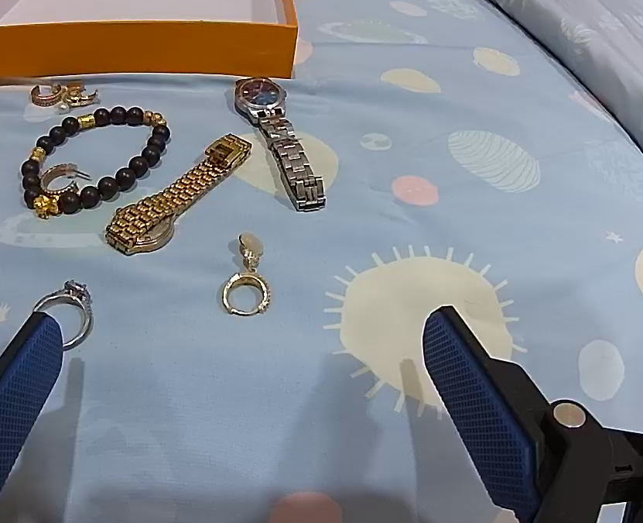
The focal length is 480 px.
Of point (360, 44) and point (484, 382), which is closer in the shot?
point (484, 382)

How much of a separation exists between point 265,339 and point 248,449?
0.036m

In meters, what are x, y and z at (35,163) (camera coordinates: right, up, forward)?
(-0.118, 0.038, 0.171)

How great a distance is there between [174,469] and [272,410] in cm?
3.3

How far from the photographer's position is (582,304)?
0.570 feet

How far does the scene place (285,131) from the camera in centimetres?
20.7

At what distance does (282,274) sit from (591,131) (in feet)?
0.732

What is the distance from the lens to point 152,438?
0.122m

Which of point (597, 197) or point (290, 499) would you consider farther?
point (597, 197)

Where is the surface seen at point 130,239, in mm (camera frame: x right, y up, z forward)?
(-66, 6, 157)

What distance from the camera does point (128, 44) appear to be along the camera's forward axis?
206 millimetres

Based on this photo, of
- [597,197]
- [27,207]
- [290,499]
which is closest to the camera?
[290,499]

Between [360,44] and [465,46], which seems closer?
[360,44]

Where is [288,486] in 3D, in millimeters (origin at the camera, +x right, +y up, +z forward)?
(-7, -62, 121)

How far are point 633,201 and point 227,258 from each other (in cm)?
21.5

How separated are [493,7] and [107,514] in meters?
0.456

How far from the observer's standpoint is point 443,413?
141 millimetres

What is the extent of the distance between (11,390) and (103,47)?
0.628 ft

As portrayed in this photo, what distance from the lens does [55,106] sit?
0.668 feet

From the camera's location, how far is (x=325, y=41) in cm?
27.9

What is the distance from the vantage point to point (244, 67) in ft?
0.750

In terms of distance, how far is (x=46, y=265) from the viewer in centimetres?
14.8

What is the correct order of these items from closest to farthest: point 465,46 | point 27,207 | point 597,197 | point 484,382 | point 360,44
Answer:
point 484,382 → point 27,207 → point 597,197 → point 360,44 → point 465,46
